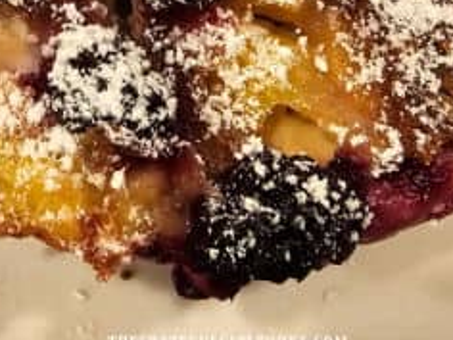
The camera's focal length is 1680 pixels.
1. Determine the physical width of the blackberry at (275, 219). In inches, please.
0.8 inches
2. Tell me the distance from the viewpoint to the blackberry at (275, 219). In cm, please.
19.1 centimetres
